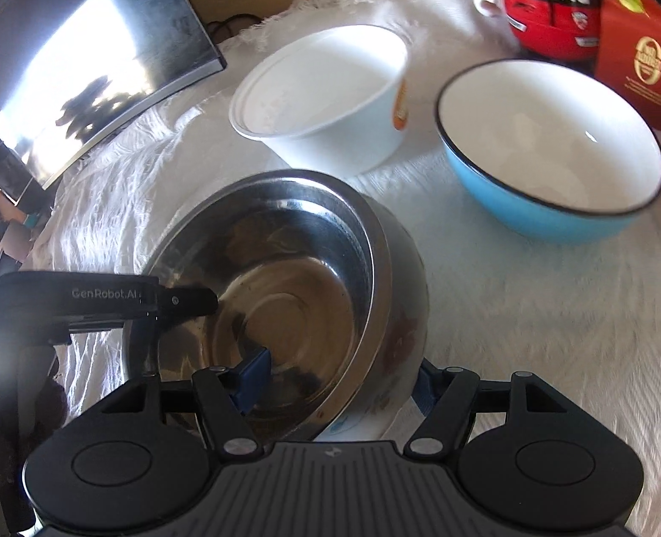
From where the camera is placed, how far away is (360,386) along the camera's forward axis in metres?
0.09

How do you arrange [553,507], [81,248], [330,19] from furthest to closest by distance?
1. [81,248]
2. [330,19]
3. [553,507]

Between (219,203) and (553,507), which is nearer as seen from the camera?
(553,507)

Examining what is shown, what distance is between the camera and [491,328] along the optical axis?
15.6 centimetres

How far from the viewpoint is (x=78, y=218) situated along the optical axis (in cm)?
39.1

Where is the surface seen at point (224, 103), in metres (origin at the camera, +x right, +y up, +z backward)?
(-0.118, 0.184, -0.303)

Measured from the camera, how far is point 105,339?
0.26 metres

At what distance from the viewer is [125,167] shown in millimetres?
348

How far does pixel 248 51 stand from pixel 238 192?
0.875 ft

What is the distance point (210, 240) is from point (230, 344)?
2.32 inches

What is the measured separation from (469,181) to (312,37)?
208mm

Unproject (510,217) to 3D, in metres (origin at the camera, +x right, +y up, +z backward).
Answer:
(0.087, 0.026, -0.135)

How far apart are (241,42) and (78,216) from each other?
37.7 cm

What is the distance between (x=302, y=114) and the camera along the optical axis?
0.917ft

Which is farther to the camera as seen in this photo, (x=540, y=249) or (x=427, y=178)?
(x=427, y=178)

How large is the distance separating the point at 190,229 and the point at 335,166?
11.8 centimetres

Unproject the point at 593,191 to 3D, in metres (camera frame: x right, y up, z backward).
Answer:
(0.187, 0.057, -0.162)

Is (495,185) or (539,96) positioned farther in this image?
(539,96)

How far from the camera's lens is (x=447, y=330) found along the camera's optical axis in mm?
165

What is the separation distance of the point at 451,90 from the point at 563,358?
16.6 cm

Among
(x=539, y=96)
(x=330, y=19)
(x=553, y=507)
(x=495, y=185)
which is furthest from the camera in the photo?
(x=330, y=19)

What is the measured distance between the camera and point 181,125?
312mm

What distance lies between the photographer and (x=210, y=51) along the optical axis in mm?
265
